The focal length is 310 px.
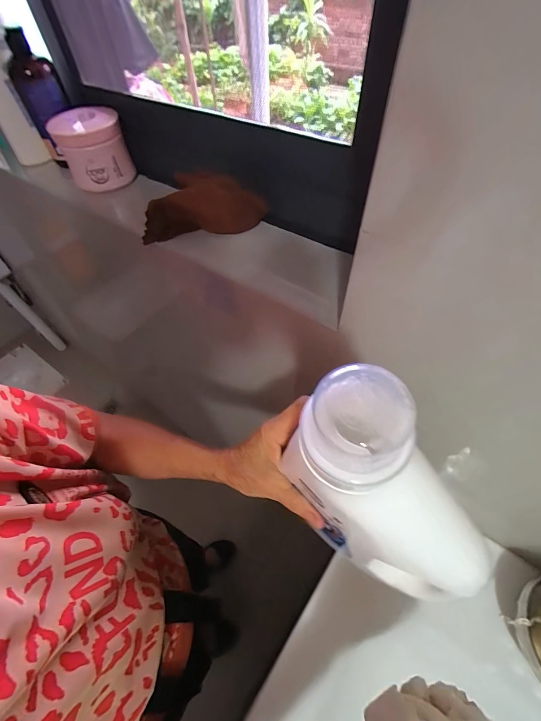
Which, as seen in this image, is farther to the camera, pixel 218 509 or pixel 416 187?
pixel 218 509

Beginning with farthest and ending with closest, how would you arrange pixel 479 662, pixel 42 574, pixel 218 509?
pixel 218 509 > pixel 479 662 > pixel 42 574

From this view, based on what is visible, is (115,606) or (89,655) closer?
(89,655)

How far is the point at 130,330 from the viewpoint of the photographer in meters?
1.774

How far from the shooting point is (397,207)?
22.2 cm

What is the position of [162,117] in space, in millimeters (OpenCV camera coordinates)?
(-158, -351, 469)

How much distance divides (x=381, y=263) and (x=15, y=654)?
353mm

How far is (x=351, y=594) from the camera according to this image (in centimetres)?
38.1

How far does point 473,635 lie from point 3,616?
0.490 m

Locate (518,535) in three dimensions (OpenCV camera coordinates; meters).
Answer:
(0.314, 0.222, 0.390)

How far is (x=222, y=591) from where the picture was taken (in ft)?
3.269

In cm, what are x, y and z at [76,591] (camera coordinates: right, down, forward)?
(-14.6, 17.4, 22.4)

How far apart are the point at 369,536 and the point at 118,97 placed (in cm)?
65.9

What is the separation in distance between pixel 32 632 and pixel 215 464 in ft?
0.546

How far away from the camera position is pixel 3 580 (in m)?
0.182

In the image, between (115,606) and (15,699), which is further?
(115,606)

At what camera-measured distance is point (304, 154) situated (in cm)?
38.8

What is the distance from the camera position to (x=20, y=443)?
0.819 ft

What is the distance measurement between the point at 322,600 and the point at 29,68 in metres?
0.871

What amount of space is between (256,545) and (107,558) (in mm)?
920

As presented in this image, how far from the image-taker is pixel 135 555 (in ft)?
1.162

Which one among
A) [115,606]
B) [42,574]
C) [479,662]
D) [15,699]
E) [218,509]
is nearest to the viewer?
[15,699]

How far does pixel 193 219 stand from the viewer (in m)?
0.433
